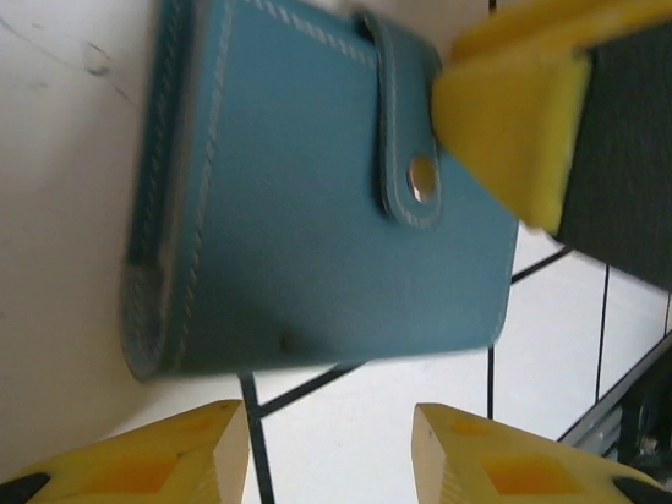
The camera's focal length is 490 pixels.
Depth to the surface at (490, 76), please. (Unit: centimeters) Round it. 9
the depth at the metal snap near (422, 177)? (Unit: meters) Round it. 0.11
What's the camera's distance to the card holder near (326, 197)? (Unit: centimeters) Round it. 10
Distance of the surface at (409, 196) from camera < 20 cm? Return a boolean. true
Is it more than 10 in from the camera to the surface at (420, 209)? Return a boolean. false
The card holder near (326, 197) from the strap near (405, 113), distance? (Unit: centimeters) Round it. 3
